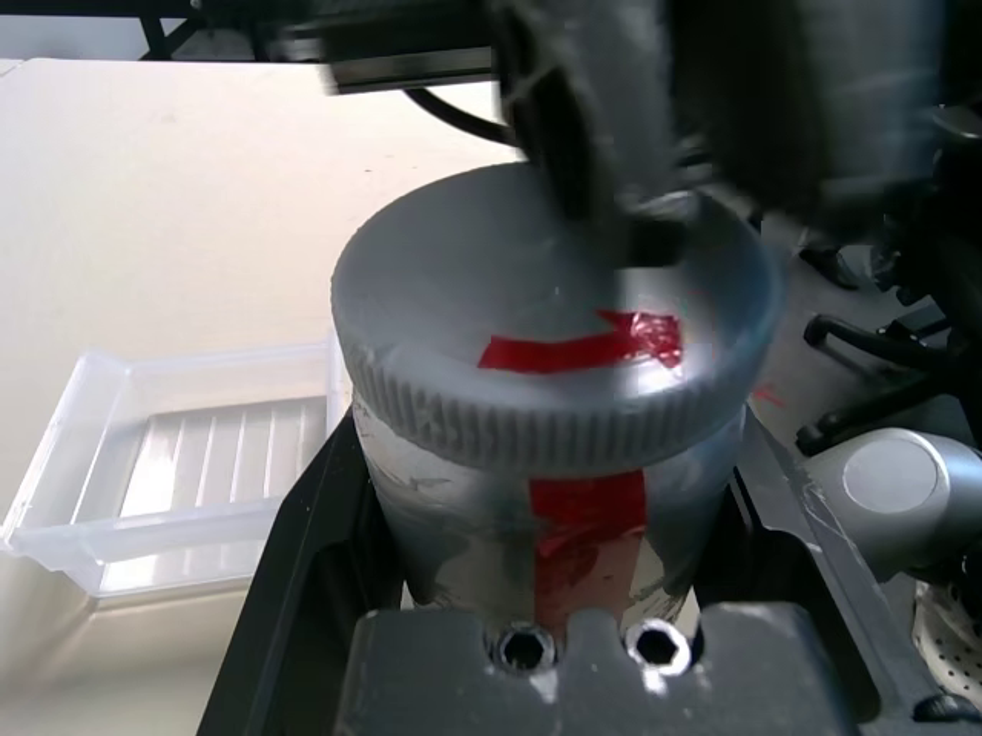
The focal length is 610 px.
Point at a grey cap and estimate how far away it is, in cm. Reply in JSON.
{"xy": [507, 351], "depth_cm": 7.3}
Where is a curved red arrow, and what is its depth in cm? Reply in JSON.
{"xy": [642, 336], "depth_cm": 7.4}
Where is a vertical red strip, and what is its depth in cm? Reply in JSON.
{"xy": [588, 548], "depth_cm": 8.2}
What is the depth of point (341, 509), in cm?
9.3
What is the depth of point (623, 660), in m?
0.066
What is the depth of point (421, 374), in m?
0.071
